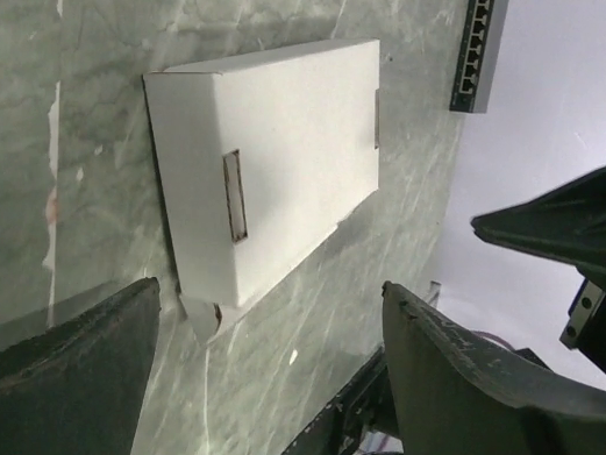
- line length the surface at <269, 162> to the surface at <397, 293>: 68 millimeters
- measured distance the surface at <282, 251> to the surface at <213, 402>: 92 millimeters
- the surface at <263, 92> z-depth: 163 millimeters
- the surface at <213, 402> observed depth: 235 millimeters
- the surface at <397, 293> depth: 132 millimeters
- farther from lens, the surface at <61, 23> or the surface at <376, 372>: the surface at <376, 372>
